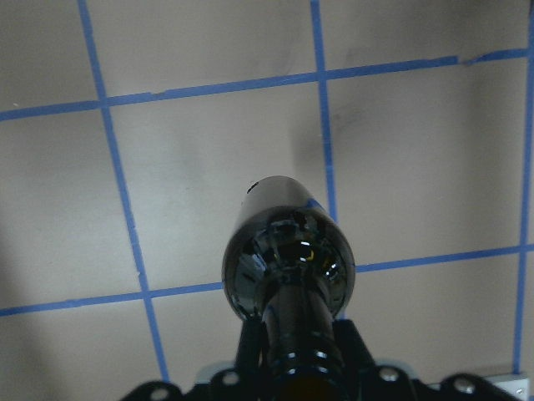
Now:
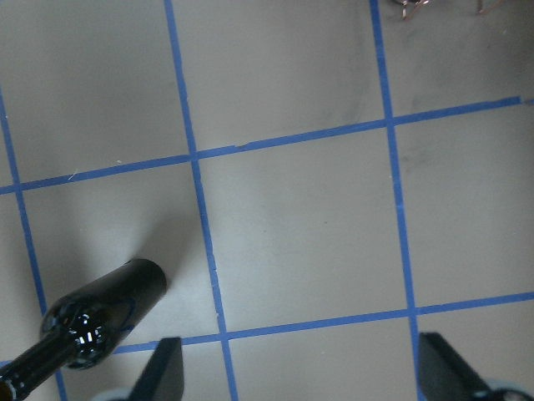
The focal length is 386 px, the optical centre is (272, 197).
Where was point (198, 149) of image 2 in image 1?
[108, 94]
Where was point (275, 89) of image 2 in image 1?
[197, 30]
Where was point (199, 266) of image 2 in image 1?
[117, 224]
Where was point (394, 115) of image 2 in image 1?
[326, 69]
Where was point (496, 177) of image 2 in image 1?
[426, 140]
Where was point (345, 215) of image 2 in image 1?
[272, 174]
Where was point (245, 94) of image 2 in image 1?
[163, 34]
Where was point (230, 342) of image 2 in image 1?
[153, 300]
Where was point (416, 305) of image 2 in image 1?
hidden
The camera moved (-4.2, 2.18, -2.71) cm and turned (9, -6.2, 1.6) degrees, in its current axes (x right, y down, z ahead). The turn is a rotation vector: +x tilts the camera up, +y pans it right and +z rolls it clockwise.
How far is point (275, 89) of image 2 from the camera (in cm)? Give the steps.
Same point in image 1: (197, 30)
Lens distortion: small
With the camera's turn undone = (197, 30) rotated by (-9, 6.2, -1.6) degrees = (239, 101)
Shift in x = 239 − 275 = -36 px
Pixels from centre = 239 − 272 = -33 px
Depth = (focal length × move right − pixels from centre × move ahead) ÷ shift = (386 × (-4.2) − (-33) × (-2.71)) ÷ (-36) = (-1621.2 − 89.43) ÷ (-36) = -1710.63 ÷ (-36) = 47.5 cm
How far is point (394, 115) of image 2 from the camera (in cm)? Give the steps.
Same point in image 1: (326, 69)
Lens distortion: small
With the camera's turn undone = (326, 69) rotated by (-9, 6.2, -1.6) degrees = (364, 130)
Shift in x = 364 − 394 = -30 px
Pixels from centre = 364 − 272 = 92 px
Depth = (focal length × move right − pixels from centre × move ahead) ÷ shift = (386 × (-4.2) − 92 × (-2.71)) ÷ (-30) = (-1621.2 − (-249.32)) ÷ (-30) = -1371.88 ÷ (-30) = 45.7 cm
